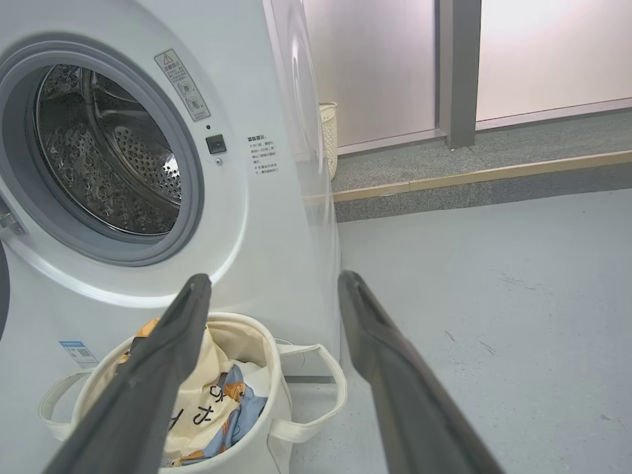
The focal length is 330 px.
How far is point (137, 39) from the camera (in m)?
0.367
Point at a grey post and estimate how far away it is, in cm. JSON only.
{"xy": [456, 65], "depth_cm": 105.4}
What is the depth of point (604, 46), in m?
1.011
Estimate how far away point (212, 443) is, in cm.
39.2
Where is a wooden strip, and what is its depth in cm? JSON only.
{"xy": [513, 172], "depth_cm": 96.7}
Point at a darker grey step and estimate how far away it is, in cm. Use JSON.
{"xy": [513, 144], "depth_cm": 108.7}
